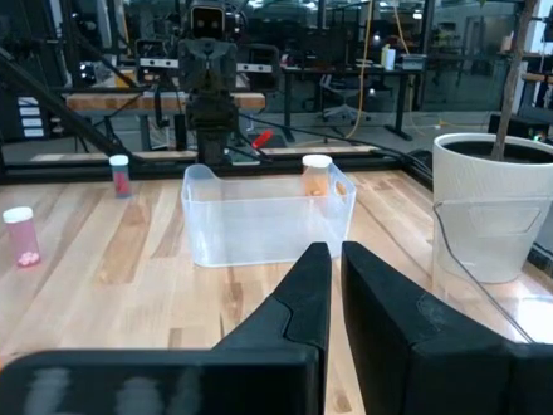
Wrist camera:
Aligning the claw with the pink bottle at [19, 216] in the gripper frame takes 0.31 m to the left and 0.11 m down.
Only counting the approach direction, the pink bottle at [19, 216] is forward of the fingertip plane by 0.29 m.
